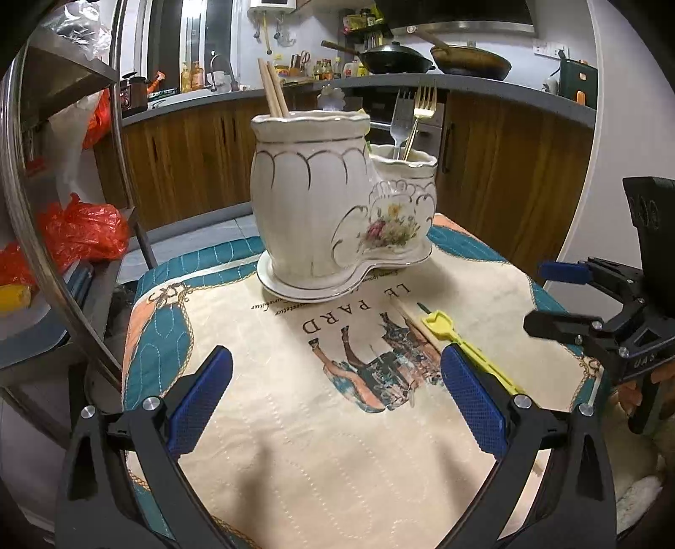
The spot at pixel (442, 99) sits 0.559m from the camera.
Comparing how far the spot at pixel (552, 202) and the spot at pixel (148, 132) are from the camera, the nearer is the spot at pixel (552, 202).
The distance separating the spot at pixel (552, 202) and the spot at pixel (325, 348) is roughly 0.580m.
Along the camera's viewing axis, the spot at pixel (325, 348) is 0.190m out.
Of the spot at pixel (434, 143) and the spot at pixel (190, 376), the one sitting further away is the spot at pixel (434, 143).
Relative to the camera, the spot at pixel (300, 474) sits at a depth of 0.113m.
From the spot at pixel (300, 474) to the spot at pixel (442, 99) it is 0.818m.
